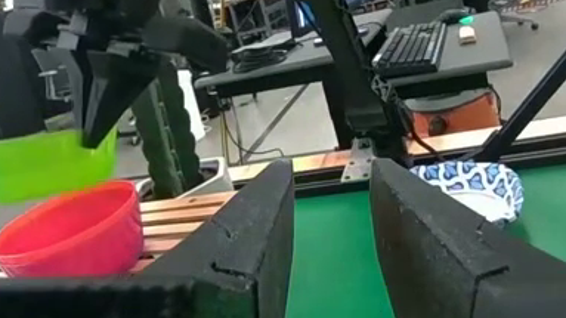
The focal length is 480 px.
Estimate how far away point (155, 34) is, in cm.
34.3
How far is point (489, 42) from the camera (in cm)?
125.3
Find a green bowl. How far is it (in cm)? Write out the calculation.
Position in the image: (34, 166)
Edge pixels: (37, 133), (48, 196)
Size in the image = √((48 - 37)² + (196 - 133)²) = 64 px
Actual size ≈ 5.0 cm
Depth = focal length × actual size / size in the image = 480 × 5.0 / 64 = 37.5 cm
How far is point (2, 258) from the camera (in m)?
0.35
